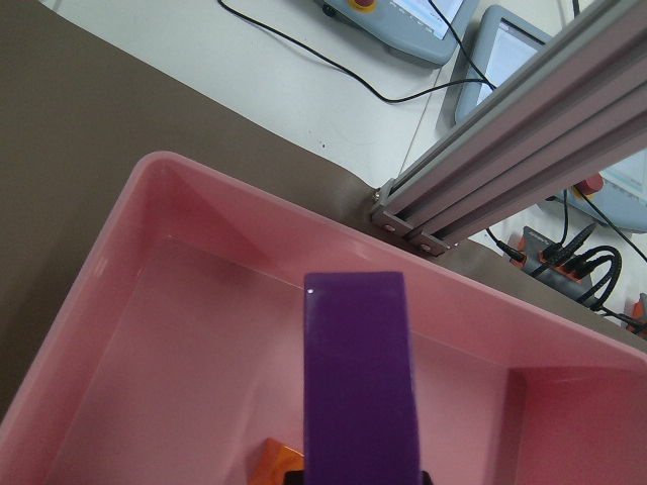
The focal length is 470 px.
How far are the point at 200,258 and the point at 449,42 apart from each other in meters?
0.42

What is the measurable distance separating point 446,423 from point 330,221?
0.19m

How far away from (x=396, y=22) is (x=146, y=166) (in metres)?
0.43

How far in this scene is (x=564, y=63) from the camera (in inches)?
7.68

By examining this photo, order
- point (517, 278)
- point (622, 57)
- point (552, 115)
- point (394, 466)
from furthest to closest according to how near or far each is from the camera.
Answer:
1. point (517, 278)
2. point (552, 115)
3. point (622, 57)
4. point (394, 466)

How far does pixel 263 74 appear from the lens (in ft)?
1.66

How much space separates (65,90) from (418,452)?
12.98 inches

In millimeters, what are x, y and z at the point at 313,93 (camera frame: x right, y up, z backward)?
(-11, 168, -519)

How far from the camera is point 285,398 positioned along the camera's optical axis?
0.31 metres

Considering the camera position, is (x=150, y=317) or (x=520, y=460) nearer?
(x=150, y=317)

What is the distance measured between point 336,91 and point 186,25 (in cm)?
17.2

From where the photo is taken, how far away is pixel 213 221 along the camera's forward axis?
0.910 ft

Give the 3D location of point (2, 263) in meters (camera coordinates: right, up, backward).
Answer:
(-0.193, -0.011, -0.281)

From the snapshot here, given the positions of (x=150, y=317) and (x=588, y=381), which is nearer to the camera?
(x=150, y=317)

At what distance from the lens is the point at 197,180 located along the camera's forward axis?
24.0 cm

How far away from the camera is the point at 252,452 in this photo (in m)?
0.29

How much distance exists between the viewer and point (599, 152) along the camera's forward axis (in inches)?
8.98

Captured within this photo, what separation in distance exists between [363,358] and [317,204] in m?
0.23

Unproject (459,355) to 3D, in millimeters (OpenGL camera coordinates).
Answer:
(104, -84, -360)

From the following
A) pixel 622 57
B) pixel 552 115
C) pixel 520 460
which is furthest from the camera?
pixel 520 460

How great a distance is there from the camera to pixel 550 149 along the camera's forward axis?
237mm

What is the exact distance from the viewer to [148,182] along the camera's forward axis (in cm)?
23.4

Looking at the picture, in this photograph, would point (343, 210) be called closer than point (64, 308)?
No
